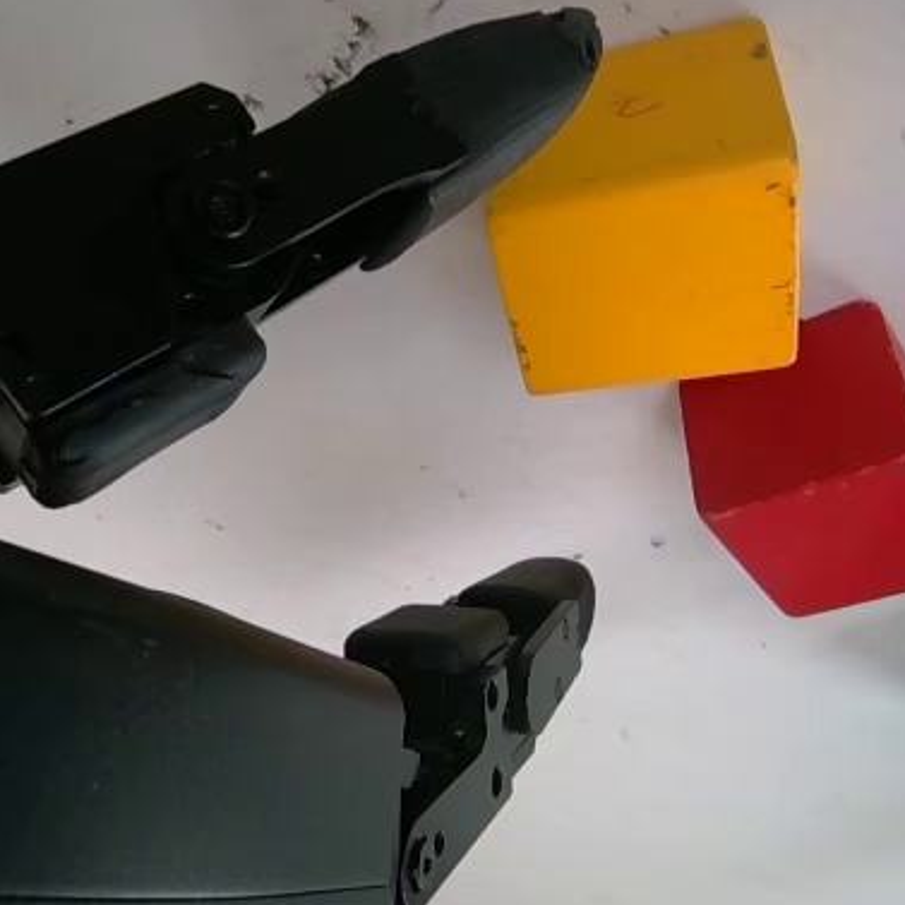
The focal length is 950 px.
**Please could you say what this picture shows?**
It shows a black robotic gripper near a yellow block and a red block on a whitish surface.

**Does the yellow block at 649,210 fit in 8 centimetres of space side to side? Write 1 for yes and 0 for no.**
1

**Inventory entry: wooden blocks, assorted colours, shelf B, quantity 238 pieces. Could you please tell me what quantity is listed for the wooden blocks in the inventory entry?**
238 pieces.

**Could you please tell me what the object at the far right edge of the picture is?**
A red block.

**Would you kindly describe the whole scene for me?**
Two dark gripper fingers reach in from the left over a pale, lightly marked surface. A yellow block sits toward the upper right, with a red block just below and to the right of it. The yellow block has some dark scuffs and a small scribbled mark on it.

